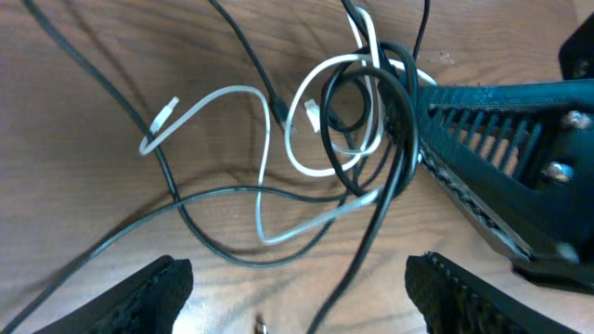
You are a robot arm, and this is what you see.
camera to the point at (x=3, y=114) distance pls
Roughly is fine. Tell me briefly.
The point at (x=3, y=114) appears at a camera distance of 18cm.

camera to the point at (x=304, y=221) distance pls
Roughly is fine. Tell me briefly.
The point at (x=304, y=221) appears at a camera distance of 27cm.

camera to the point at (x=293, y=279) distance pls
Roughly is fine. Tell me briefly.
The point at (x=293, y=279) appears at a camera distance of 25cm.

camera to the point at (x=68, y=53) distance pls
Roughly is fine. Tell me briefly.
The point at (x=68, y=53) appears at a camera distance of 20cm.

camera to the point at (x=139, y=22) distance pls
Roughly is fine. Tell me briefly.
The point at (x=139, y=22) appears at a camera distance of 22cm.

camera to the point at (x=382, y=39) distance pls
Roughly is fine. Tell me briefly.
The point at (x=382, y=39) appears at a camera distance of 34cm.

